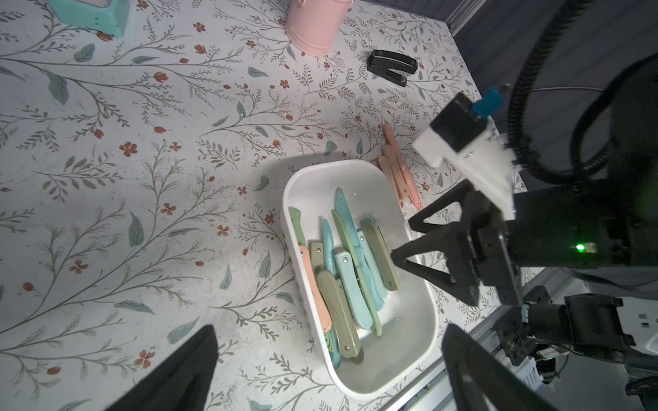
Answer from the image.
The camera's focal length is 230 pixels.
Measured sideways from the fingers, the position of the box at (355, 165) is 4 centimetres to the right.
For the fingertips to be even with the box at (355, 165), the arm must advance 25 centimetres.
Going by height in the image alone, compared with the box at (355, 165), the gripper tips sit lower.
